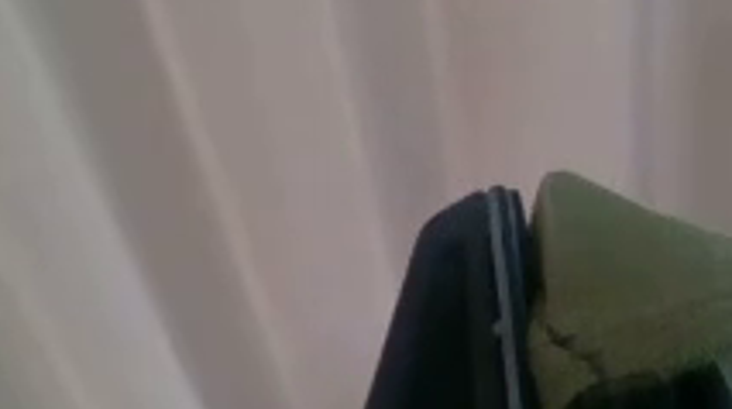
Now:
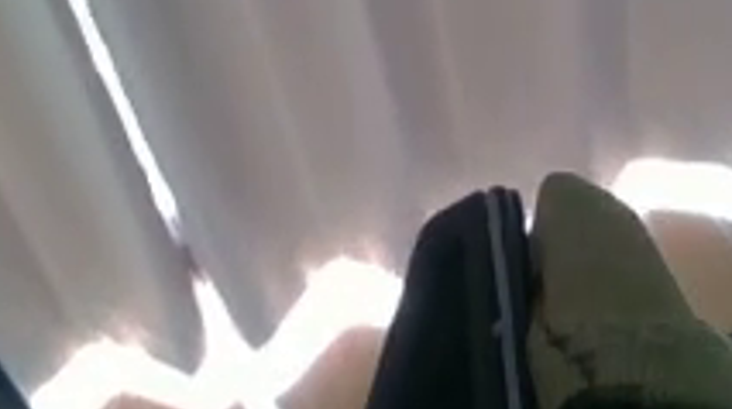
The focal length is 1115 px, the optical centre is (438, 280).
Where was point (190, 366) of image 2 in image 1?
out of view
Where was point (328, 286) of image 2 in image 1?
out of view
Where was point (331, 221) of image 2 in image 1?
out of view
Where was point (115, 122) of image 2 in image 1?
out of view
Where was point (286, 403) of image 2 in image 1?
out of view
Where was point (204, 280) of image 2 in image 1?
out of view
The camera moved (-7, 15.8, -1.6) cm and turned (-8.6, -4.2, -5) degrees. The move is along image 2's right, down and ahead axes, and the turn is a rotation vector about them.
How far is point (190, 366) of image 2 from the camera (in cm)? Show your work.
Match in image 1: out of view, so can't triangulate
Depth ≈ 112.4 cm
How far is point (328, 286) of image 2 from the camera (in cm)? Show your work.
Match in image 1: out of view, so can't triangulate
Depth ≈ 111.0 cm
